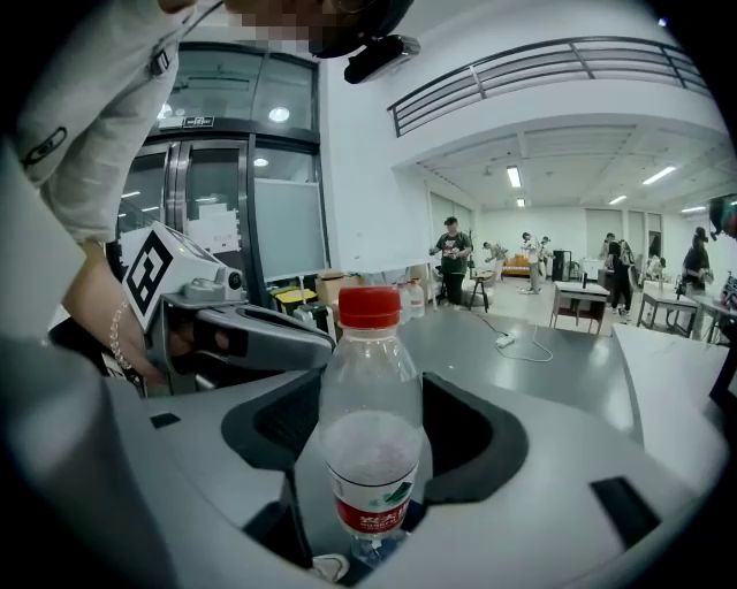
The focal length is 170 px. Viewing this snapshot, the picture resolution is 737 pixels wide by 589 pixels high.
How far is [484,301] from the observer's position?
278.0 centimetres

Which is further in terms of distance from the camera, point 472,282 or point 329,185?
point 472,282

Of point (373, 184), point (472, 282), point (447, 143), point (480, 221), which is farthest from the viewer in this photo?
point (480, 221)

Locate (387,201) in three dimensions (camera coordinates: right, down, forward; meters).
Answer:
(0.281, -1.451, 2.670)

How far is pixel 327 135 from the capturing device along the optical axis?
6.087 ft

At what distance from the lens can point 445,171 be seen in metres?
3.257

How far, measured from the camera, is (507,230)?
5.020 m

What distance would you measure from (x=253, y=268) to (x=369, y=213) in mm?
1726

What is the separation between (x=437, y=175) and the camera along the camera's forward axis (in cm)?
350.0

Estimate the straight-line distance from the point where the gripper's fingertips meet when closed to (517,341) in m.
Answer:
2.025

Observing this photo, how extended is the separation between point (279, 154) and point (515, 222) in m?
6.810

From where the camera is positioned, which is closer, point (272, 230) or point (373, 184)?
point (272, 230)

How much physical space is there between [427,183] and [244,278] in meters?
3.851

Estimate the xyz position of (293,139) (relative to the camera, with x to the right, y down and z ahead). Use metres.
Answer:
(-1.020, -1.997, 1.773)

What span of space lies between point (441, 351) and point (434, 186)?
377.1cm

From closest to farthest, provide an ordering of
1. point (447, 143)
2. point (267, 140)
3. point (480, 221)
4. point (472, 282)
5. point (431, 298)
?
point (267, 140), point (447, 143), point (431, 298), point (472, 282), point (480, 221)

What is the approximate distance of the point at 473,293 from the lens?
9.538 feet

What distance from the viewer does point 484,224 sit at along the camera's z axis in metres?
5.610

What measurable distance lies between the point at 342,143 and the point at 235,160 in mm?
1398

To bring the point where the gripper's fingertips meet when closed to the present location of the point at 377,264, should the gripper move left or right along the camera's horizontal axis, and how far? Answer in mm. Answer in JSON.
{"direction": "right", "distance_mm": 112}

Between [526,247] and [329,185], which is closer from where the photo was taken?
[329,185]

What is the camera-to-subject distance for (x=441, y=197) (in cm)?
411.3

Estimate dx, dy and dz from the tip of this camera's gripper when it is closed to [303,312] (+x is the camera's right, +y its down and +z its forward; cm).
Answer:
(-51.1, 11.6, 119.5)

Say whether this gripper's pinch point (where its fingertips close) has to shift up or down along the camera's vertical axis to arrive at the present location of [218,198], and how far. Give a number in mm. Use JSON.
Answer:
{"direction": "up", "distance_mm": 1074}

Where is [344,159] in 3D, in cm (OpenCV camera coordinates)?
(-34.6, -179.6, 205.0)

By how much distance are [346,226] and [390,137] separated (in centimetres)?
203.7

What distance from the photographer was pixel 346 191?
2145 millimetres
